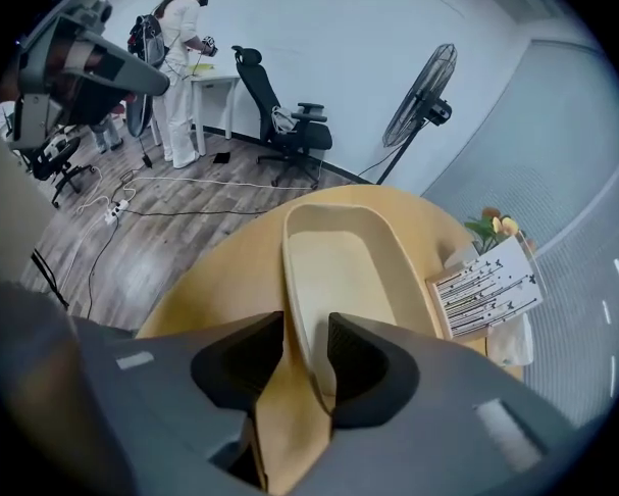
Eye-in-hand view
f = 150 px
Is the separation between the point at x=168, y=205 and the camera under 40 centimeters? No.
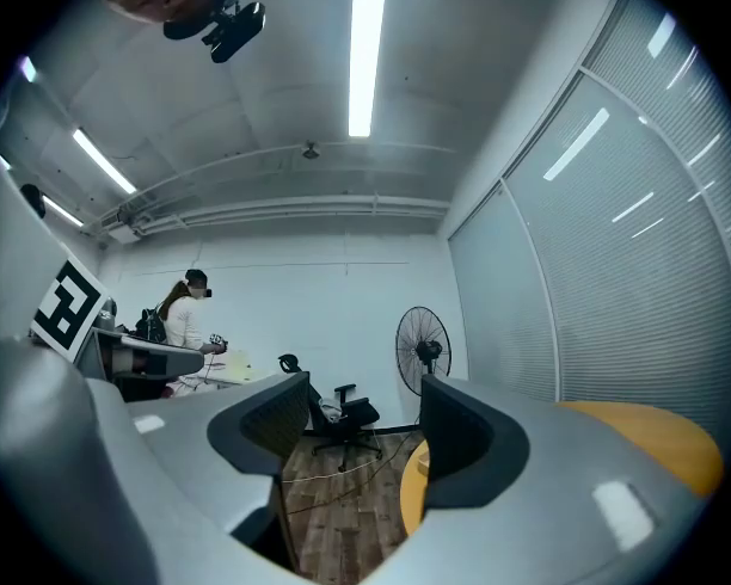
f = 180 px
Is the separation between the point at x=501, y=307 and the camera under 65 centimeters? No.
